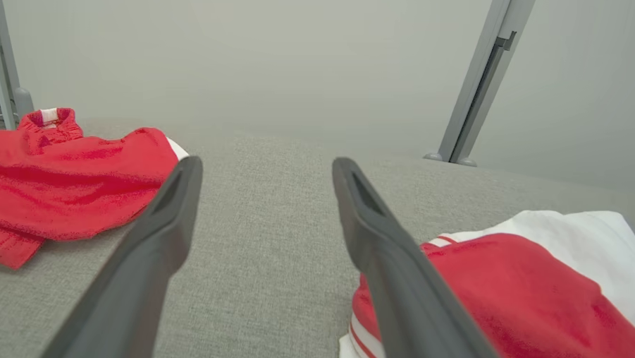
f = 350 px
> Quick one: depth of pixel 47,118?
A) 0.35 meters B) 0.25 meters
A
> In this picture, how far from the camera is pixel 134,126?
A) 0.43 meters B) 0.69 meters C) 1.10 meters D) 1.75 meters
A
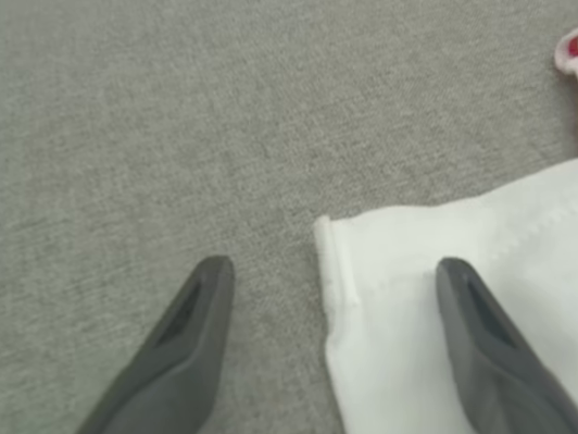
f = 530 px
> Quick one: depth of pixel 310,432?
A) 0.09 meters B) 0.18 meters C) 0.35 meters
A
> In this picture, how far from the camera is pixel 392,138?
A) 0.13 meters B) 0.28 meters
A
